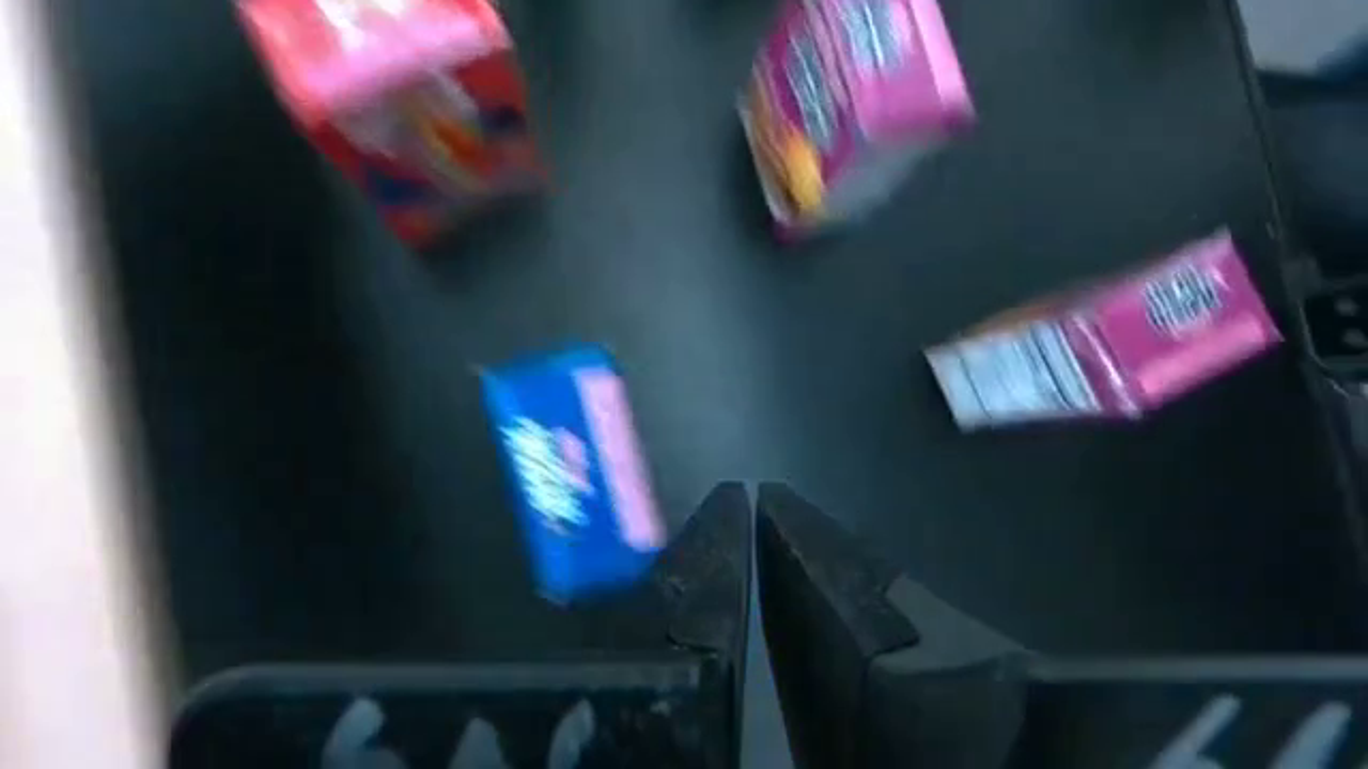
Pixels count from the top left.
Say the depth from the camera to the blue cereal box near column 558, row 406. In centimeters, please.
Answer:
20.7
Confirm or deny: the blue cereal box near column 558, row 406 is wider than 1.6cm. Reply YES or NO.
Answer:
YES
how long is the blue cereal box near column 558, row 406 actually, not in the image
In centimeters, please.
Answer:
7.2
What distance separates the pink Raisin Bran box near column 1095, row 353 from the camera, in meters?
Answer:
0.238
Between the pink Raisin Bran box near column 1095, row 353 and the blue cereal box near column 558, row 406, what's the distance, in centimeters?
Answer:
18.3
